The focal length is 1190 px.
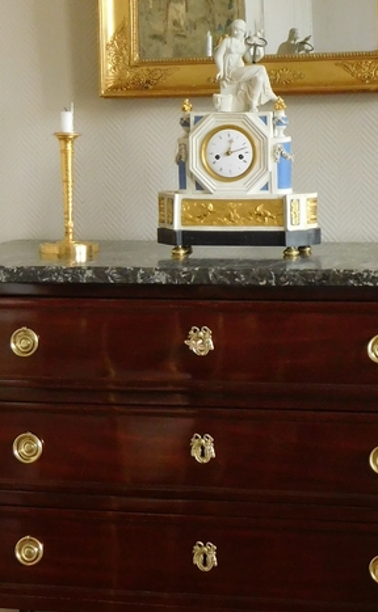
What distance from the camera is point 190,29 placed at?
9.54 ft

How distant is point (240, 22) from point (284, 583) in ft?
4.05

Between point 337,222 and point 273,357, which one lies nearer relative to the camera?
point 273,357

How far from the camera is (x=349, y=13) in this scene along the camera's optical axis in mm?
2794

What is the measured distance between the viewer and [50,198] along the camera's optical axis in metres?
3.09

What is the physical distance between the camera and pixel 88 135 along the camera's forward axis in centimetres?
305

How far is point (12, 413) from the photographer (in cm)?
255

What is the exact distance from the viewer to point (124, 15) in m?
2.94

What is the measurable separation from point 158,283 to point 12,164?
2.84 feet

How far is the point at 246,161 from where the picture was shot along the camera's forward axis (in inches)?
101

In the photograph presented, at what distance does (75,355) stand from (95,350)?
0.05 meters

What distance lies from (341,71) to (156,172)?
1.77 ft

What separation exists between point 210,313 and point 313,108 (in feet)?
2.47

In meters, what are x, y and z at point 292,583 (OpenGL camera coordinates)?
(0.21, -0.56, -2.44)

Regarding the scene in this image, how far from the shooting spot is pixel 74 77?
3038 millimetres

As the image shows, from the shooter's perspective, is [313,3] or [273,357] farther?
[313,3]

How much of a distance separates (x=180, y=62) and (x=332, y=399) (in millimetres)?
1016

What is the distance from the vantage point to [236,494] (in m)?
2.45

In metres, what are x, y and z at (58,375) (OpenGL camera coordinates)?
(-0.27, -0.14, -2.51)

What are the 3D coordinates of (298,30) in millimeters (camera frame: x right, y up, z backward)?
(265, 668, -2832)
